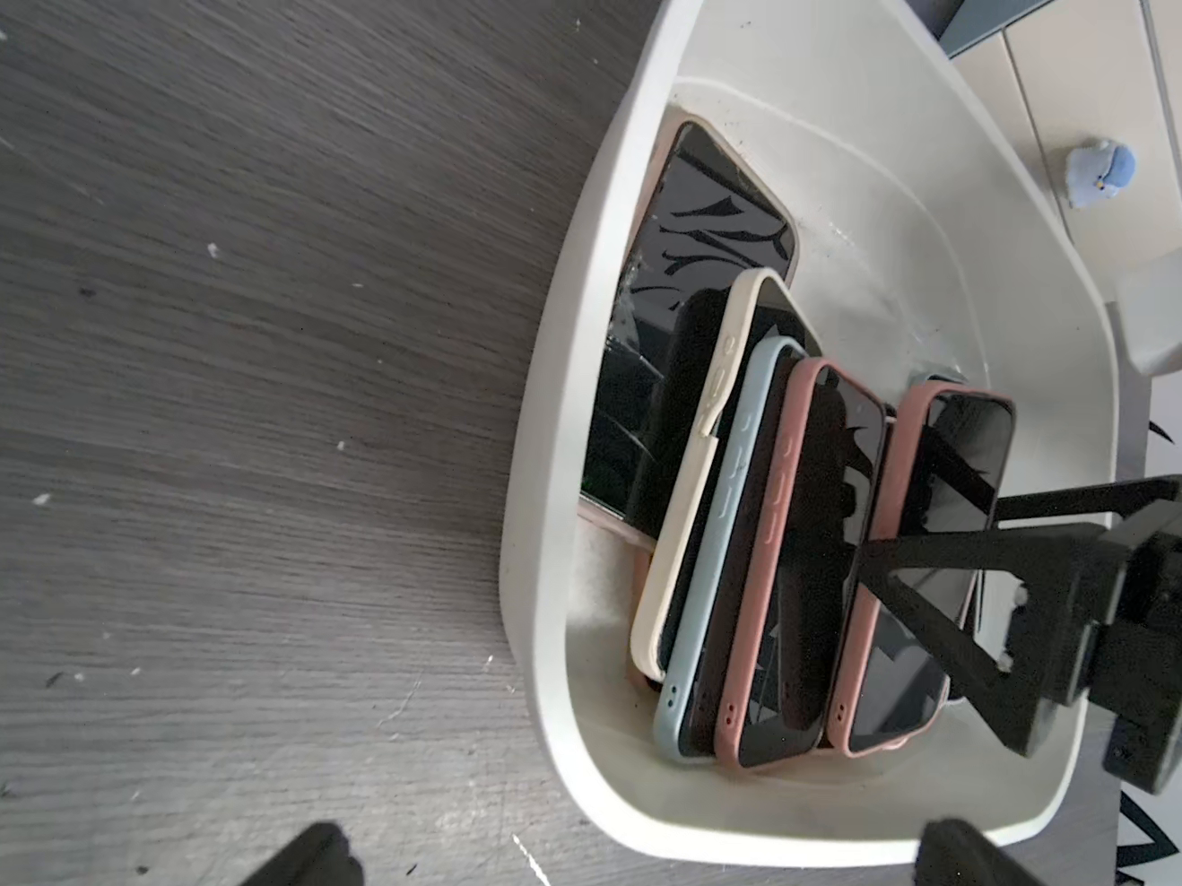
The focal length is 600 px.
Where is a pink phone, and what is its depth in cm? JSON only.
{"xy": [828, 454], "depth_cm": 22.8}
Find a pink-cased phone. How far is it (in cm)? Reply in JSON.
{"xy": [911, 412], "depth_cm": 23.8}
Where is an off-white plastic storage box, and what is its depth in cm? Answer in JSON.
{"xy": [942, 274], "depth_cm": 33.5}
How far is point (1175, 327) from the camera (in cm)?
17.3
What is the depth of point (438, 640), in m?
0.202
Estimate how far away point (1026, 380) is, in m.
0.365
